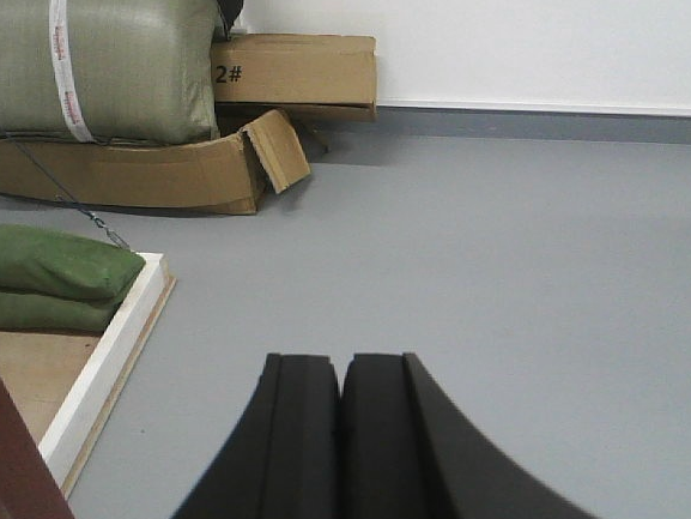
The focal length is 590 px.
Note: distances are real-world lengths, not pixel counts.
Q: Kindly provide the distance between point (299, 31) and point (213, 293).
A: 1.01 m
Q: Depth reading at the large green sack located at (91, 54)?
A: 1.50 m
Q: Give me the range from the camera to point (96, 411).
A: 1.19 m
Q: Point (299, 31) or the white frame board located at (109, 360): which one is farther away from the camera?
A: point (299, 31)
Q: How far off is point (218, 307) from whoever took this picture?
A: 1.46 m
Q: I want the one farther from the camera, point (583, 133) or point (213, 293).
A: point (583, 133)
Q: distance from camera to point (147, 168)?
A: 1.64 m
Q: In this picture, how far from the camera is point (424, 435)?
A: 0.10 m
